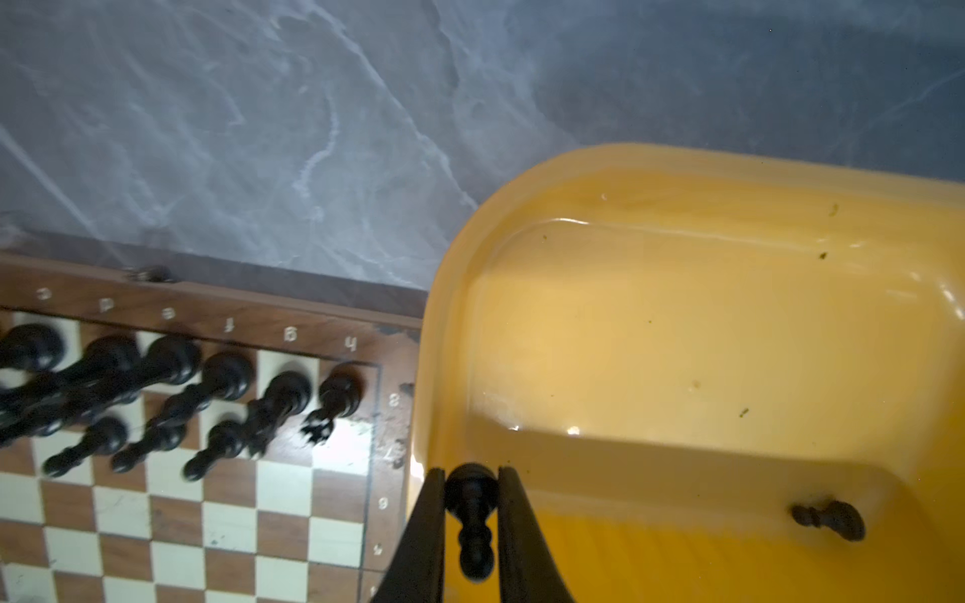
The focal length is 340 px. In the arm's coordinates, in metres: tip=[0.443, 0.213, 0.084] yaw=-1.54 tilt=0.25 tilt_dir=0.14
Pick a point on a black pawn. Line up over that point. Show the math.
Black pawn: pixel (472, 508)
Spot straight below the gripper: (467, 485)
Offset right in the image ~ 0.001 m
Offset up in the image ~ 0.003 m
Image right, in the arm's axes = (cos(yaw), sin(yaw)) = (cos(-1.54), sin(-1.54)) = (0.031, -1.000)
Image up, in the arm's axes = (-sin(yaw), cos(yaw)) = (1.000, 0.031)
Move = offset right * image right + offset up * image up = 0.001 * (0.031, -1.000) + 0.003 * (1.000, 0.031) = (0.003, -0.001) m
New position = tip + move = (0.443, 0.213) + (0.003, -0.001) = (0.446, 0.212) m
Distance to move = sqrt(0.003**2 + (-0.001)**2) = 0.003 m
Lined up to begin with (within 0.02 m)? 0.003 < 0.02, so yes
